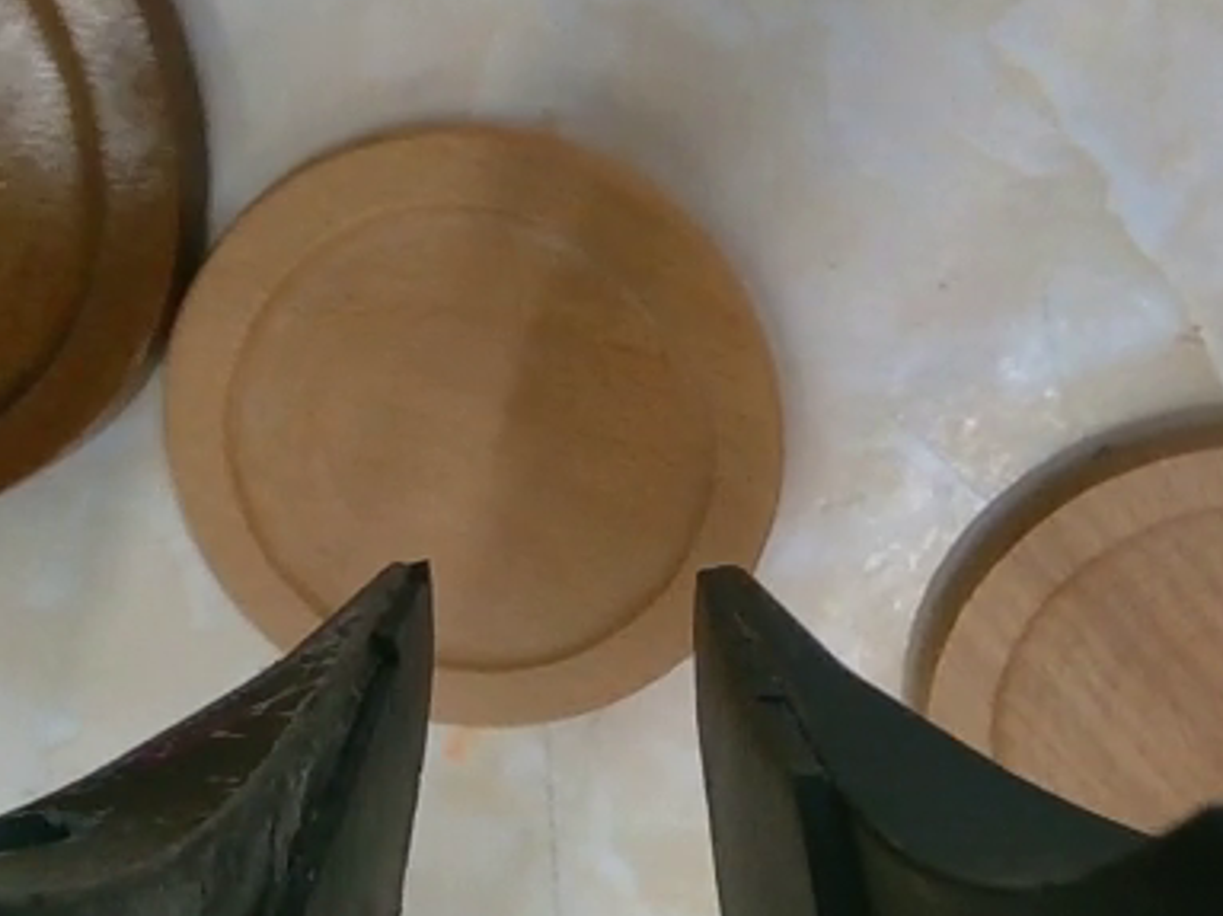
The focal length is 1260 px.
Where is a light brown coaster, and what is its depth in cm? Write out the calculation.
Location: (461, 352)
Opposite edges: (199, 283), (757, 551)
Apparent size = sqrt((757 - 199)^2 + (551 - 283)^2) = 619 px
True size: about 8.7 cm
Depth = focal length * true size / apparent size = 1260 * 8.7 / 619 = 17.7 cm
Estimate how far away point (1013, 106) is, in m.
0.164
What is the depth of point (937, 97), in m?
0.165
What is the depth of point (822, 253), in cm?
17.2
